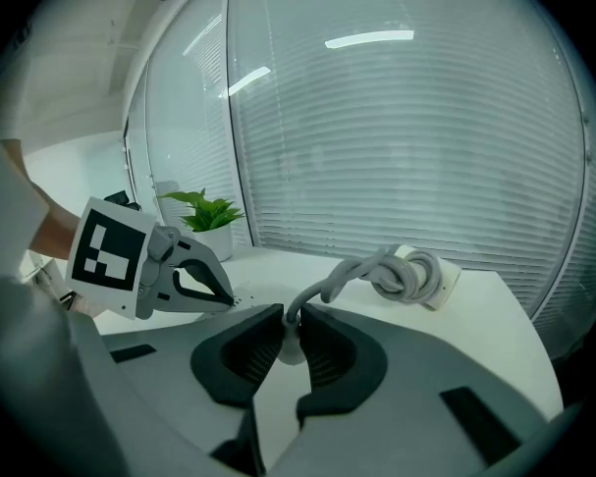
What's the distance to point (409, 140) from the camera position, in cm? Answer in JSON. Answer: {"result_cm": 22}
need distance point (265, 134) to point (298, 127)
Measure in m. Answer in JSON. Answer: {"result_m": 0.11}
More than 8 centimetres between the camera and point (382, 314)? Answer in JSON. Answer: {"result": true}
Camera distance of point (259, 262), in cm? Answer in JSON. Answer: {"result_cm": 37}
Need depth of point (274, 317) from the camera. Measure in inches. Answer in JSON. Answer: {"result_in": 4}
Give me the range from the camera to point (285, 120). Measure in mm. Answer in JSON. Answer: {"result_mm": 323}
